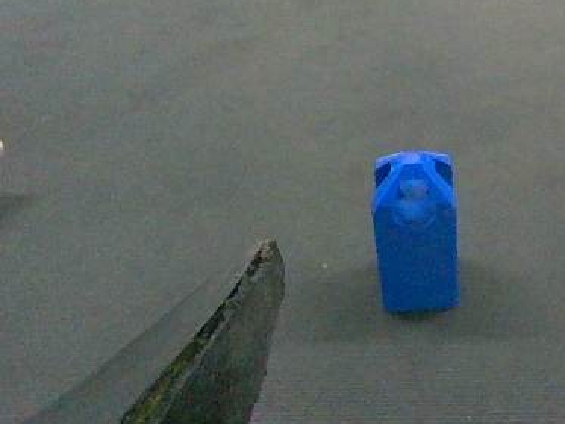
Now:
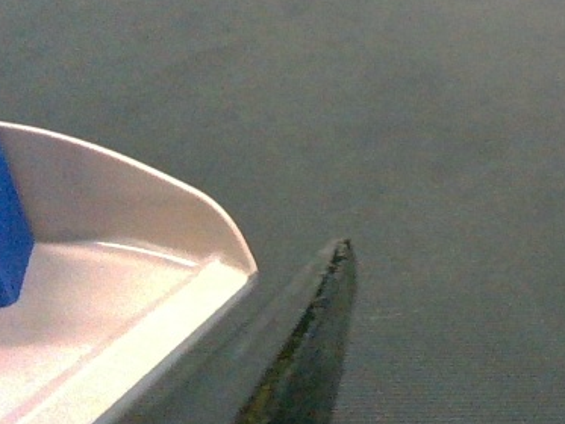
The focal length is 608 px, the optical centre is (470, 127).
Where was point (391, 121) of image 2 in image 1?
[401, 108]
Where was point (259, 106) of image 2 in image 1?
[274, 94]
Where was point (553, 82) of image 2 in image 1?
[557, 73]
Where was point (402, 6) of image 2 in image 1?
[410, 3]
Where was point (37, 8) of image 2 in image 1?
[57, 4]
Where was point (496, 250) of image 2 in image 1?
[502, 223]
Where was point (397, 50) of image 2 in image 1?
[406, 43]
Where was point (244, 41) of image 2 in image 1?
[258, 35]
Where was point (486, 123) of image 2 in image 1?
[493, 110]
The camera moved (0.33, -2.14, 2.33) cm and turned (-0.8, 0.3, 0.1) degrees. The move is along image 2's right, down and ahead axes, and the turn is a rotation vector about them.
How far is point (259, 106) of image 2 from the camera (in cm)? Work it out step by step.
In image 1: (274, 94)
Lens distortion: small
Corrected for the turn = (274, 94) rotated by (0.8, -0.3, -0.1) degrees = (270, 86)
Shift in y = 86 - 106 = -20 px
Pixels from centre = 86 - 127 = -41 px
Depth = (focal length × move down - pixels from centre × move ahead) / shift = (608 × (-2.14) - (-41) × 2.33) / (-20) = (-1301.12 - (-95.53)) / (-20) = -1205.59 / (-20) = 60.3 cm
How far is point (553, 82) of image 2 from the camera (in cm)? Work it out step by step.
In image 1: (557, 73)
Lens distortion: small
Corrected for the turn = (557, 73) rotated by (0.8, -0.3, -0.1) degrees = (554, 64)
Shift in y = 64 - 82 = -18 px
Pixels from centre = 64 - 127 = -63 px
Depth = (focal length × move down - pixels from centre × move ahead) / shift = (608 × (-2.14) - (-63) × 2.33) / (-18) = (-1301.12 - (-146.79)) / (-18) = -1154.33 / (-18) = 64.1 cm
